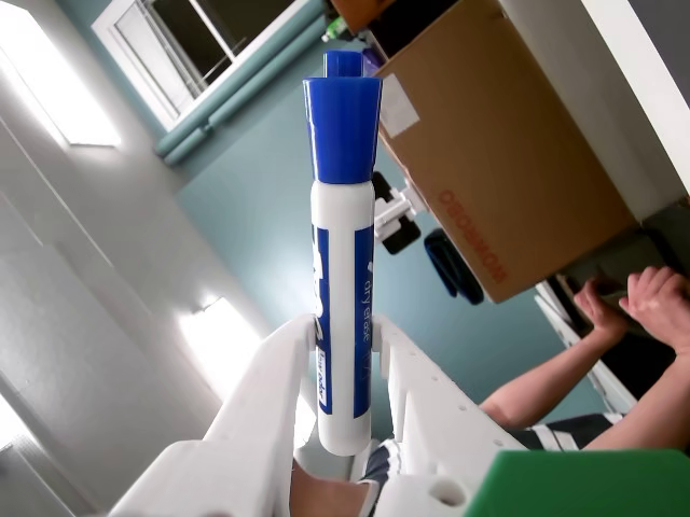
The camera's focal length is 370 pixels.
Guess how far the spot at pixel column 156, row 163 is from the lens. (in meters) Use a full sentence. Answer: The spot at pixel column 156, row 163 is at a depth of 3.24 metres.
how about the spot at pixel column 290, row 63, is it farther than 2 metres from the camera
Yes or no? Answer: Yes
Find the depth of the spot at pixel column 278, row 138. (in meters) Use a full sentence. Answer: The z-distance from the camera to the spot at pixel column 278, row 138 is 3.18 metres.
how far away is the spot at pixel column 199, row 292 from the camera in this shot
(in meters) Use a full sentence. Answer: The spot at pixel column 199, row 292 is at a depth of 2.93 metres.
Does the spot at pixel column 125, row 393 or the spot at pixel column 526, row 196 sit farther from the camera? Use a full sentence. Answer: Comparing how far the spot at pixel column 125, row 393 and the spot at pixel column 526, row 196 are from the camera, the farther is the spot at pixel column 125, row 393.
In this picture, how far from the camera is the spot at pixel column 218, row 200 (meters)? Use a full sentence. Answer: Along the camera's viewing axis, the spot at pixel column 218, row 200 is 3.33 metres out.
